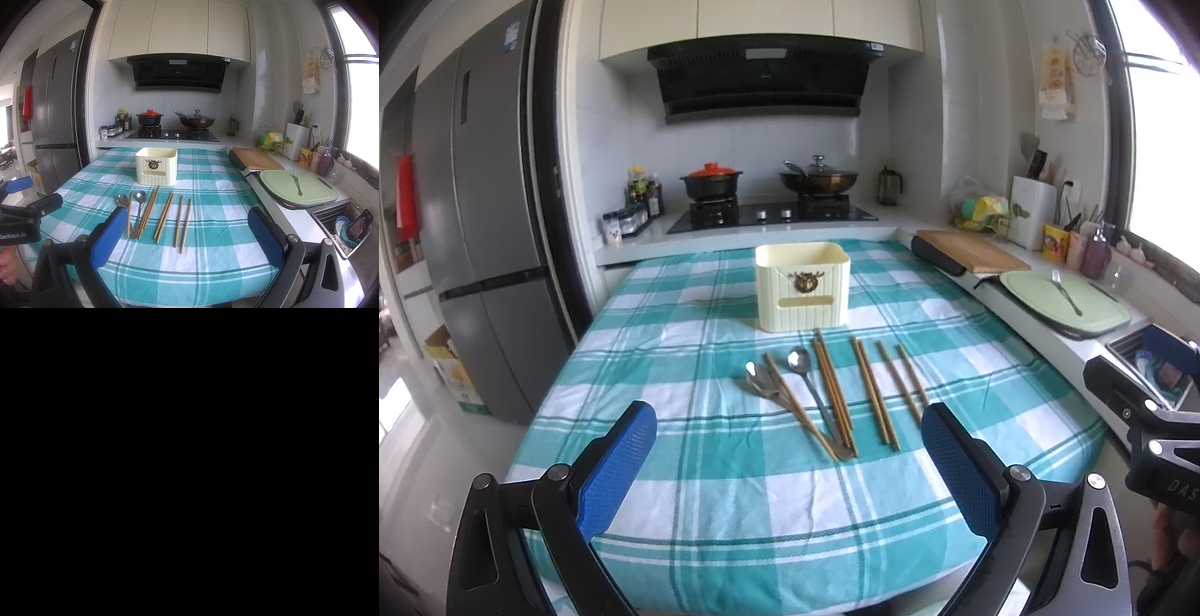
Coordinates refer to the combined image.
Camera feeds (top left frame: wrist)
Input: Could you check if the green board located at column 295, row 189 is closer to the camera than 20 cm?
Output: no
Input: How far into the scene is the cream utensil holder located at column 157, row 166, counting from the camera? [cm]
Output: 54
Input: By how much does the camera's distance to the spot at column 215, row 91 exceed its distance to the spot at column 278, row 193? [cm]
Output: 90
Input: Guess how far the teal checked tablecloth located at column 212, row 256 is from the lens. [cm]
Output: 29
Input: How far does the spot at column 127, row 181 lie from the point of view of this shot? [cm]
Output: 59
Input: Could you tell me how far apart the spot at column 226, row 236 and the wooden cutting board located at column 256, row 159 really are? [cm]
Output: 50
